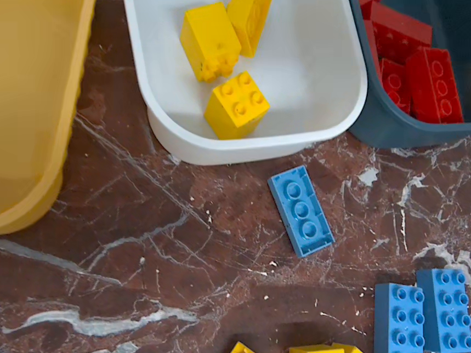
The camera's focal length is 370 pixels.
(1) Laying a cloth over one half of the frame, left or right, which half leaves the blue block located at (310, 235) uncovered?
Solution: left
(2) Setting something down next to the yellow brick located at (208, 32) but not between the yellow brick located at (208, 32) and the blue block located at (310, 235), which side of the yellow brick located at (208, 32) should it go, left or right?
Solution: left
